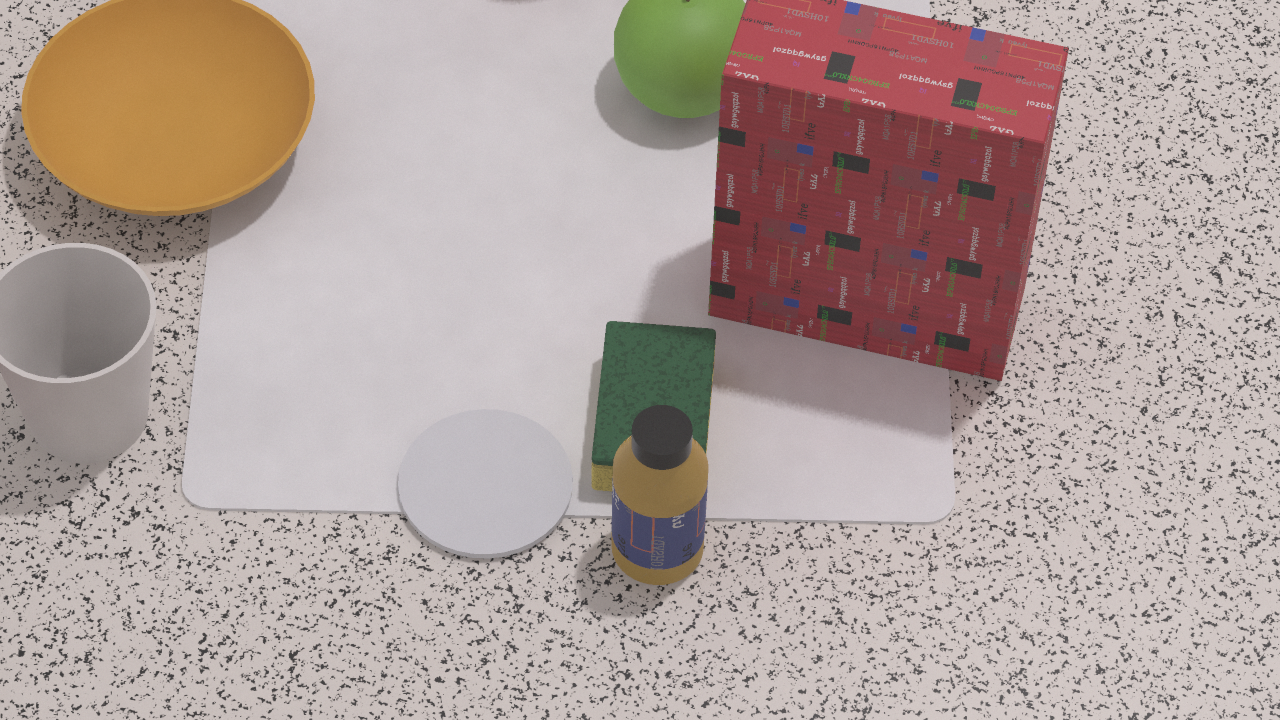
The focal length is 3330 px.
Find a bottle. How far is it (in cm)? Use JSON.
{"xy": [659, 498], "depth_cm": 164.1}
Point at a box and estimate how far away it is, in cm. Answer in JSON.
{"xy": [881, 179], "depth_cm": 167.3}
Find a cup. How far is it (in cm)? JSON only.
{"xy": [78, 335], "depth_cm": 175.6}
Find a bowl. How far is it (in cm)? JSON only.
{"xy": [168, 103], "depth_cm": 187.9}
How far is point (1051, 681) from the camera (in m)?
1.675
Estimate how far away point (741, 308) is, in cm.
178.9
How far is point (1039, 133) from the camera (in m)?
1.622
